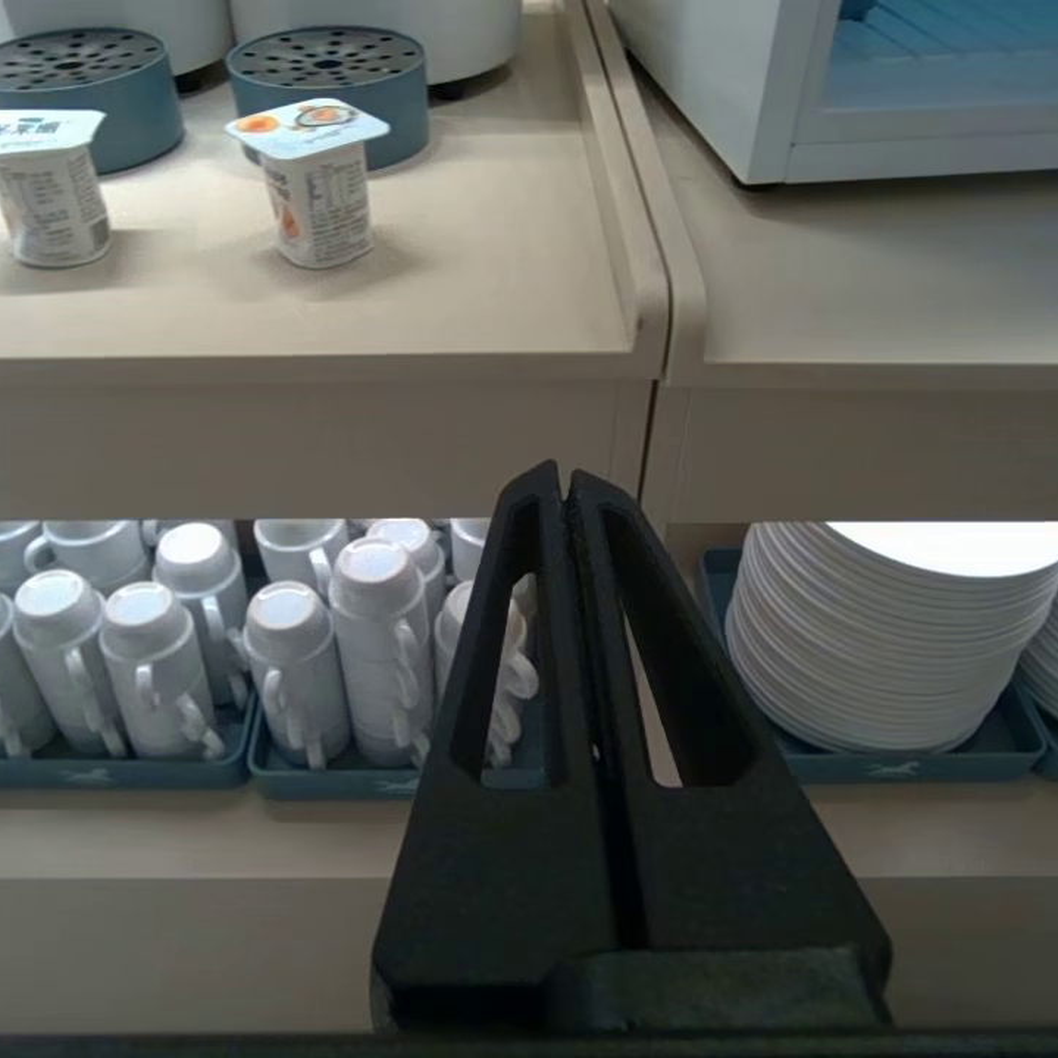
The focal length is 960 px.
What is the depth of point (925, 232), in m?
0.52
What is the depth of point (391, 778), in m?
0.81
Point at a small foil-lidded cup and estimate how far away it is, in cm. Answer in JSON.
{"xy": [307, 137], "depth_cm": 45.0}
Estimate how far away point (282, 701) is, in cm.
76.4
